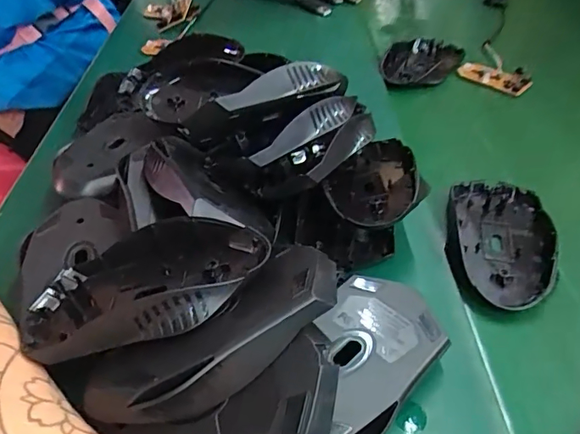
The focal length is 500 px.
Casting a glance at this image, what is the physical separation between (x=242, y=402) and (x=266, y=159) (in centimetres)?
14.4

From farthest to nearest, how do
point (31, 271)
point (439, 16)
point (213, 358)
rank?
point (439, 16) > point (31, 271) > point (213, 358)

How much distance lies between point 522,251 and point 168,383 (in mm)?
240

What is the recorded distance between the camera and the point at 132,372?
0.20m

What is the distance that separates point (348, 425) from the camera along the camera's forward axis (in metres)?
0.20

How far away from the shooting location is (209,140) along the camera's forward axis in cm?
31.0

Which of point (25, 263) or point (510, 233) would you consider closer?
point (25, 263)

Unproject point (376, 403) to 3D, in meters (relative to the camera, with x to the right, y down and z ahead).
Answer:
(0.037, 0.079, 0.212)

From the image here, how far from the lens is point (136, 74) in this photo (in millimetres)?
447

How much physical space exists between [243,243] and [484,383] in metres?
0.14

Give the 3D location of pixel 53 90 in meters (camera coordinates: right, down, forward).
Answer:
(-0.367, -0.197, 0.778)

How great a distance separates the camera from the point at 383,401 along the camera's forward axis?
21.3cm

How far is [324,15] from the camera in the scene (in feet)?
2.05

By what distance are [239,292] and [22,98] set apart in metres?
0.70

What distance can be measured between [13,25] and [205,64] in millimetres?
500

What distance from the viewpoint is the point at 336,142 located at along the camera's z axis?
0.31 meters

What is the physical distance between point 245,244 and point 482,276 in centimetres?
15.4

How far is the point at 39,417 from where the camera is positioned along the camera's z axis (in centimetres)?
18.1

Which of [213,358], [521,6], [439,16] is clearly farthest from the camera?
[521,6]

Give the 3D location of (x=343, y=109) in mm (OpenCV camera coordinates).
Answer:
(34, -67, 312)

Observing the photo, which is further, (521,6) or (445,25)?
(521,6)

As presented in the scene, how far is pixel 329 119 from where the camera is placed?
0.31 m

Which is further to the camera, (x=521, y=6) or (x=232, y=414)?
(x=521, y=6)
